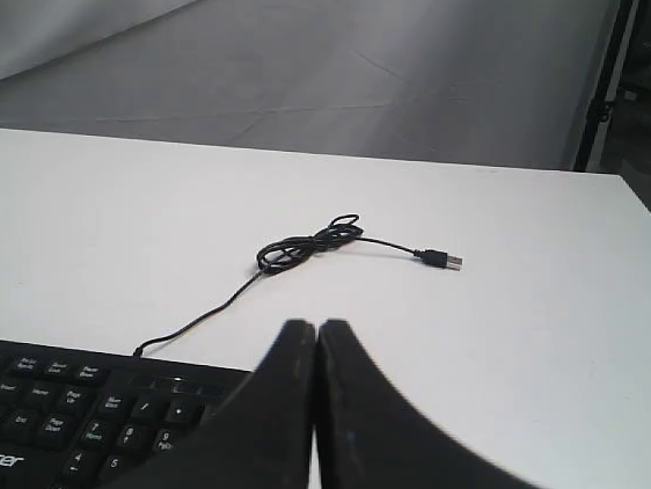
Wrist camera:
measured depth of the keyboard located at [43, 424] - 30.8 centimeters
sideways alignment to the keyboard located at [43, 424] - left 14.1 centimeters
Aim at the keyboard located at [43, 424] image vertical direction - down
